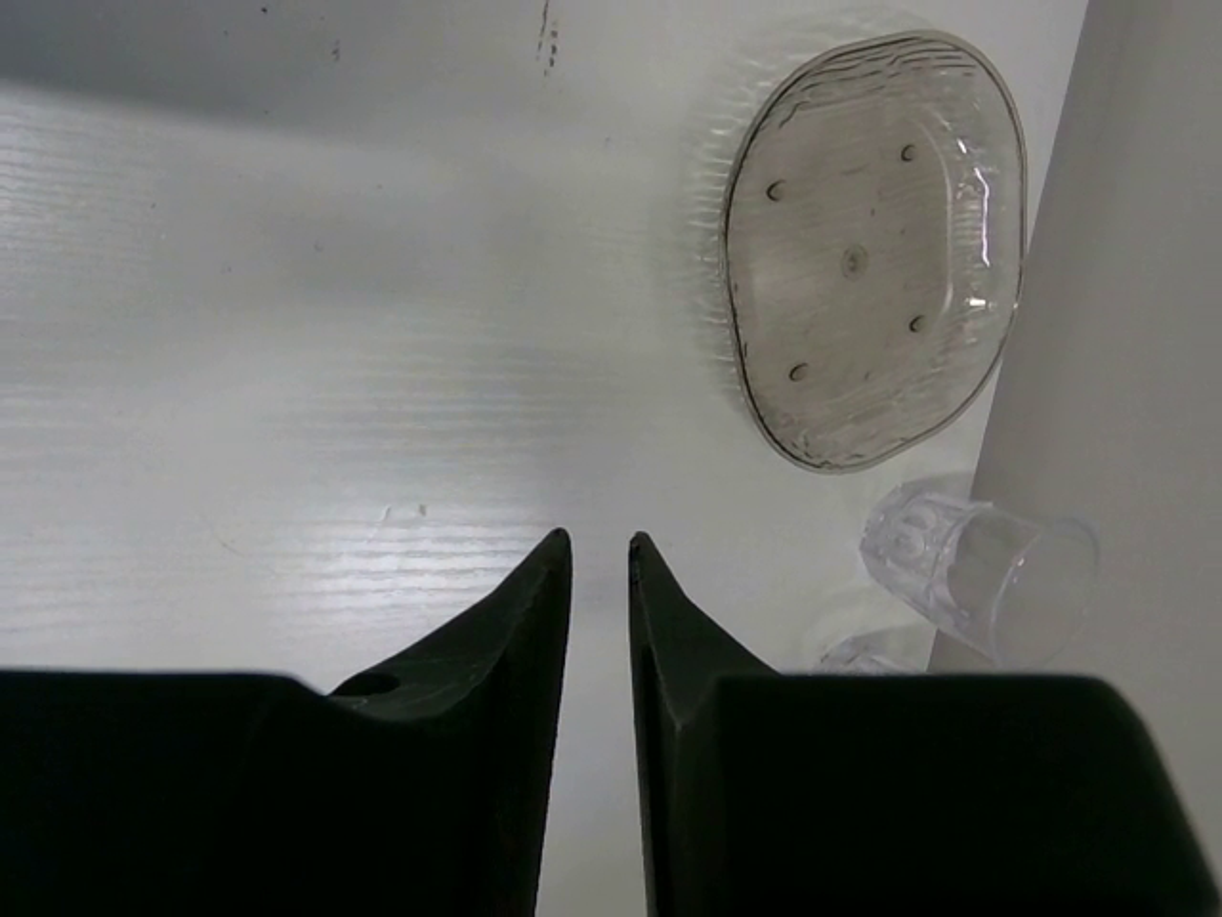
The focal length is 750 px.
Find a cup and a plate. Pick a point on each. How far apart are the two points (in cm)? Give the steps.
Cup: at (974, 556), depth ≈ 28.6 cm
Plate: at (871, 251), depth ≈ 28.0 cm
Offset across the image ≈ 12.3 cm
Depth offset = 28.6 - 28.0 = 0.6 cm
Distance = √(offset across the image² + depth offset²) = √(12.3² + 0.6²) = 12.3 cm
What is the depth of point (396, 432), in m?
0.212
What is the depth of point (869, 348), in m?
0.292
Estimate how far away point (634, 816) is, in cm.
30.2
